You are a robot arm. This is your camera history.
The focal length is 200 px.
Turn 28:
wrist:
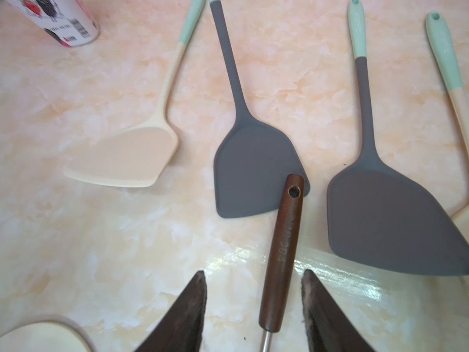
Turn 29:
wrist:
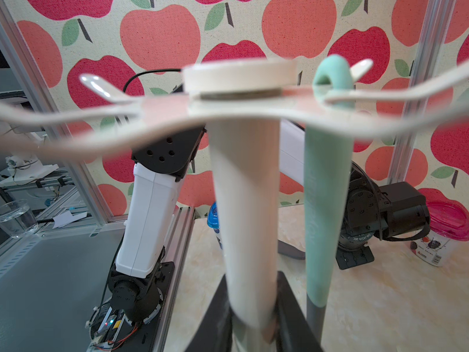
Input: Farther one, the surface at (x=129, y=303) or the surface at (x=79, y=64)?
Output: surface at (x=79, y=64)
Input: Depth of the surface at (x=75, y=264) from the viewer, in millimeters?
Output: 577
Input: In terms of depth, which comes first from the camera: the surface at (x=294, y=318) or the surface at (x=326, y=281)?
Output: surface at (x=294, y=318)
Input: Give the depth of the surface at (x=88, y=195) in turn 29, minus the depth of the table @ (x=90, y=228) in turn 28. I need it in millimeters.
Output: 443
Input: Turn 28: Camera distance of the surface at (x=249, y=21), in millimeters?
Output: 279
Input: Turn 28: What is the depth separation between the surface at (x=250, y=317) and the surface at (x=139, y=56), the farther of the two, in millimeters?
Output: 126
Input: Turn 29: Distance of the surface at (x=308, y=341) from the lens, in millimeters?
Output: 59
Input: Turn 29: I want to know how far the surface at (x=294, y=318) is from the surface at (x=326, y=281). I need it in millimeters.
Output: 46
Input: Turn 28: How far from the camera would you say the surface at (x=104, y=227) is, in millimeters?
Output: 221
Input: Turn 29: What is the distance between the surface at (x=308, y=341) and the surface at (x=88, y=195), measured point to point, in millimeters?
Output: 773
